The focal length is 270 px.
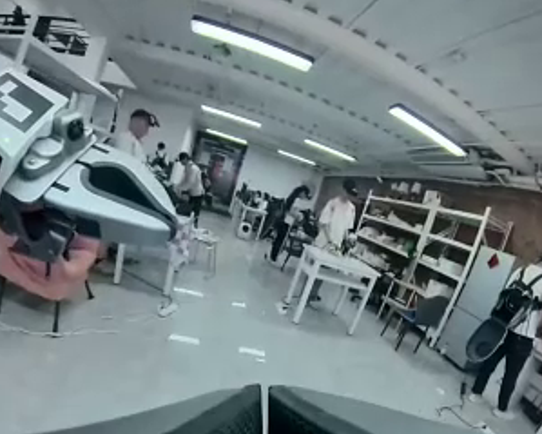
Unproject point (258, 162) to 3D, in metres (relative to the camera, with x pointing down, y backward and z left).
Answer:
(-1.047, -5.230, 0.240)

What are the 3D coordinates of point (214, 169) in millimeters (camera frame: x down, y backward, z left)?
(-908, -5154, 1064)

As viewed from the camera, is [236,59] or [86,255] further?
[236,59]

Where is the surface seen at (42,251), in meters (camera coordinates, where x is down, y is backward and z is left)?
(0.026, -0.205, 0.209)

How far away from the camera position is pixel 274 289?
349.2cm

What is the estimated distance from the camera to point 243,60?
11.507 feet

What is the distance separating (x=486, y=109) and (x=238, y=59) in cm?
307.8

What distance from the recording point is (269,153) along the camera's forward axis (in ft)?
17.13

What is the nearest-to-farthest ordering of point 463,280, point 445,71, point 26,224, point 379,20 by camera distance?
point 26,224 < point 379,20 < point 445,71 < point 463,280

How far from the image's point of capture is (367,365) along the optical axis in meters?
2.23

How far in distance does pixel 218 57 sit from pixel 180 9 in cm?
106.7

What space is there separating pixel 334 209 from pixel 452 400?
7.638 ft

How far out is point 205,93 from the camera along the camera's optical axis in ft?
16.17

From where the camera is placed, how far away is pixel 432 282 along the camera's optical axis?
3444 mm

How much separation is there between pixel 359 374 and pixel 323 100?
373.6cm

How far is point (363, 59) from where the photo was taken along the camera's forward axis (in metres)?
2.29

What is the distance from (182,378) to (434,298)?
2532mm

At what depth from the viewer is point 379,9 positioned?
70.87 inches

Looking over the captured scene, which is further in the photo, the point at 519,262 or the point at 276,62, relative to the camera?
the point at 276,62

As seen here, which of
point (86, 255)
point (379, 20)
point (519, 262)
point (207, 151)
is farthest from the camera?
point (207, 151)

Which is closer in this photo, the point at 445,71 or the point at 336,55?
the point at 445,71

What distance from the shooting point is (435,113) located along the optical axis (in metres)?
2.93

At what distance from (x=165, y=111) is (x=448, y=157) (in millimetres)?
5030
